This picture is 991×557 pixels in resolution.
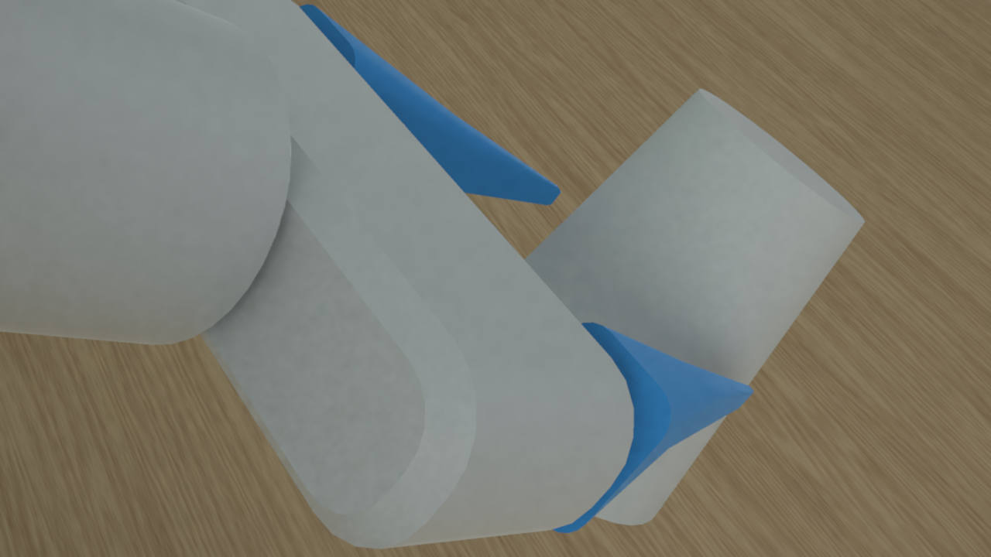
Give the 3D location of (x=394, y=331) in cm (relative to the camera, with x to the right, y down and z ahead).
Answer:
(-1.4, 0.7, 16.0)

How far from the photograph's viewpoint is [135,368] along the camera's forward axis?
1.564m

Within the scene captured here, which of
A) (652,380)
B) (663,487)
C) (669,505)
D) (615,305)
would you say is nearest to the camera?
(652,380)

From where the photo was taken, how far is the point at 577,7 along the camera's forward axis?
8.229ft

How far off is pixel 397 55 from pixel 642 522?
1.998m

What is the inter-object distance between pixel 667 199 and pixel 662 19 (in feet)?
7.652

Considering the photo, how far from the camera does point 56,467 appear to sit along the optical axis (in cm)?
142.9

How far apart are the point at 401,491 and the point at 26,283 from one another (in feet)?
0.185

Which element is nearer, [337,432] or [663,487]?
[337,432]

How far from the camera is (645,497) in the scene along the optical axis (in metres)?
0.316

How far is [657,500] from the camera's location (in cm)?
32.3

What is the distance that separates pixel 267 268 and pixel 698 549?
4.653ft

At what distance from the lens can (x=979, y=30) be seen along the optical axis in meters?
2.777

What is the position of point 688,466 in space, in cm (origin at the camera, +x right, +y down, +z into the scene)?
(5.5, 5.4, 32.6)

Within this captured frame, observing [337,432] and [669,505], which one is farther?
[669,505]

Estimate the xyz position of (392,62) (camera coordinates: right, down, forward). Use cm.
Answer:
(-20.2, -42.3, 222.2)

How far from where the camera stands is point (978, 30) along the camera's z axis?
277.6 centimetres

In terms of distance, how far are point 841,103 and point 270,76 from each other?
2391 mm

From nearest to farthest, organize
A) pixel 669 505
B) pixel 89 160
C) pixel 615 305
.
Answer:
pixel 89 160 → pixel 615 305 → pixel 669 505

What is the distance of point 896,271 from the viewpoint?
2025 mm

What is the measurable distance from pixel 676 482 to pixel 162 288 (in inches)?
7.86

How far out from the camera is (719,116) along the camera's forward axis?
11.54 inches
